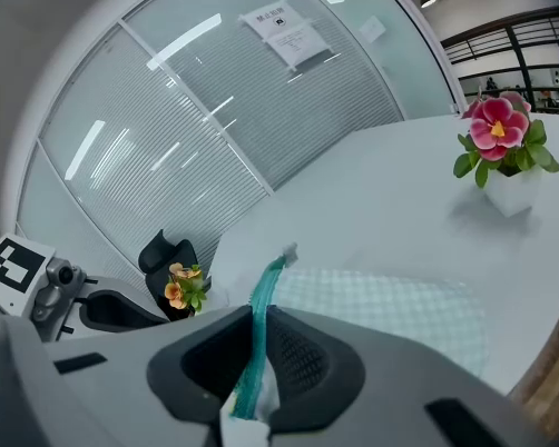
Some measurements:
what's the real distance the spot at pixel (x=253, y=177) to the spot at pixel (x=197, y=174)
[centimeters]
31.1 cm
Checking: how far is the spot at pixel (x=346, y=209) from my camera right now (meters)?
0.380 m
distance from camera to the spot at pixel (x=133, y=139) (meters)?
0.687 m
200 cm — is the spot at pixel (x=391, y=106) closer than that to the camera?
yes
